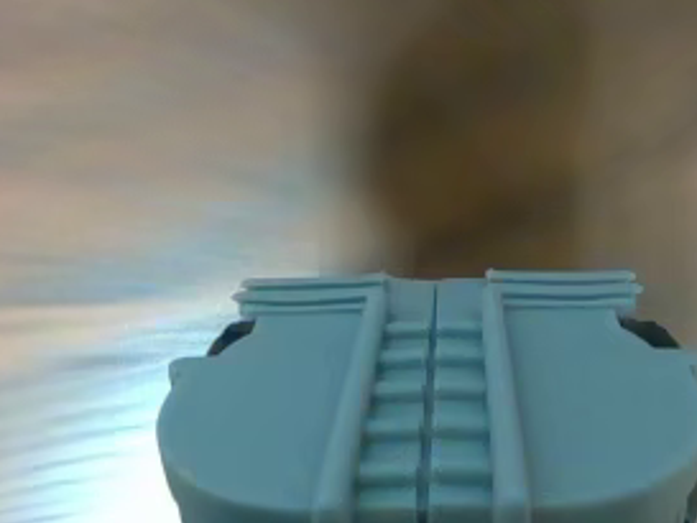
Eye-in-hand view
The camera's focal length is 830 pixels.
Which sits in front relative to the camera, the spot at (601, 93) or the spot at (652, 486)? spot at (652, 486)
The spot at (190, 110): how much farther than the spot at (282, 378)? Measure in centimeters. 10
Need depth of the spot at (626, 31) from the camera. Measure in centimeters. 17
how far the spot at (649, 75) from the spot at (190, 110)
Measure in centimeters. 10
